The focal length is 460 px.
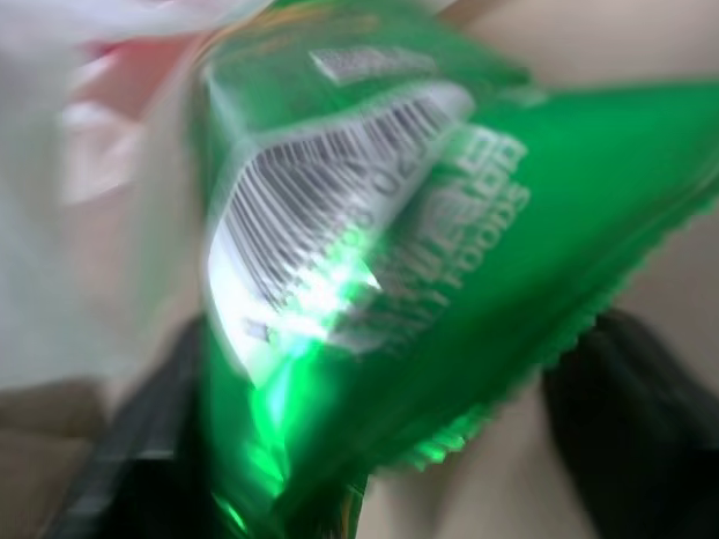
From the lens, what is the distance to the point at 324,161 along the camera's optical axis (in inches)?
2.32

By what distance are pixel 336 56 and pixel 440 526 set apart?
8.9cm

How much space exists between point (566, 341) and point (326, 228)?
0.041m

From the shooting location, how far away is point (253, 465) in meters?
0.057

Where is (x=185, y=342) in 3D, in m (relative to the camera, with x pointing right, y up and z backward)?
(-0.026, -0.011, -0.069)

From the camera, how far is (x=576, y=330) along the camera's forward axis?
0.221 ft

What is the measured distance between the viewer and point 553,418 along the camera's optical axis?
7.4 centimetres

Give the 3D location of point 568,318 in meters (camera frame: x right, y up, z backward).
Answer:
(0.029, -0.007, -0.064)

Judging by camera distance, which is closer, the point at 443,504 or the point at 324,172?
the point at 324,172

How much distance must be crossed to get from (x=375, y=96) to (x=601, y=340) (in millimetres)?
49

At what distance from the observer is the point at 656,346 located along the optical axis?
0.066 m

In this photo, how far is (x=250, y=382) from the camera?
57 mm

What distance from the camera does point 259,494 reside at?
0.057m

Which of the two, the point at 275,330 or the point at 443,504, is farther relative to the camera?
the point at 443,504

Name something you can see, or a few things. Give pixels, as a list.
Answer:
- packet (428,224)

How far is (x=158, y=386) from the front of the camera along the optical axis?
63mm
